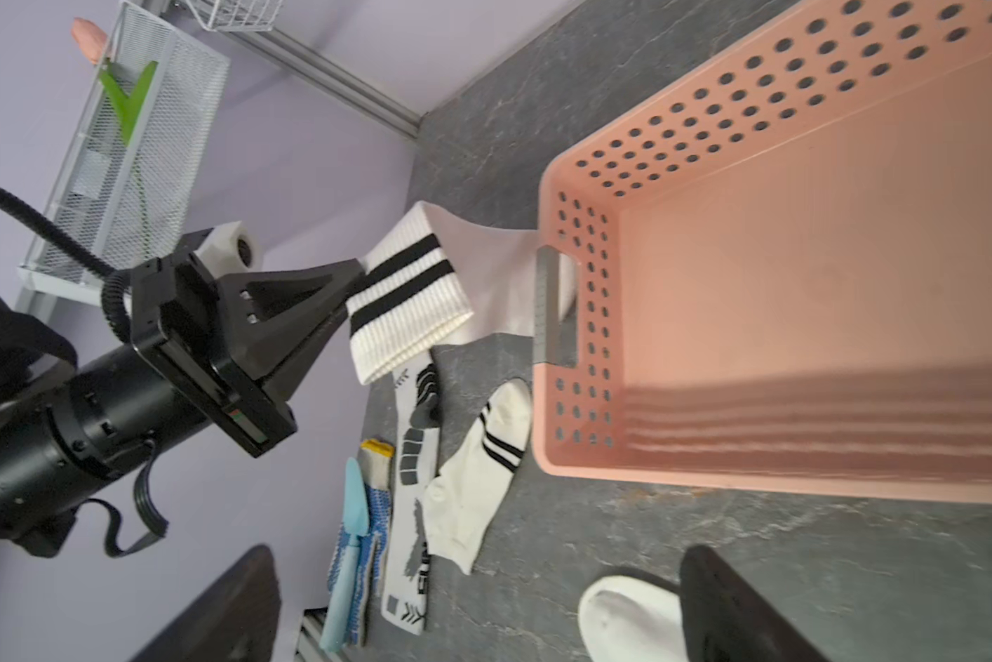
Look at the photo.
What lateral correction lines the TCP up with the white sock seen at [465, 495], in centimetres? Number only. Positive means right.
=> -1.2
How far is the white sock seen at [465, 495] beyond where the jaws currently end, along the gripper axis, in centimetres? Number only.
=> 26.6
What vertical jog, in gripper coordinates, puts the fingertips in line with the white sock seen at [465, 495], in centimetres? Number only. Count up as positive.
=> -26.4
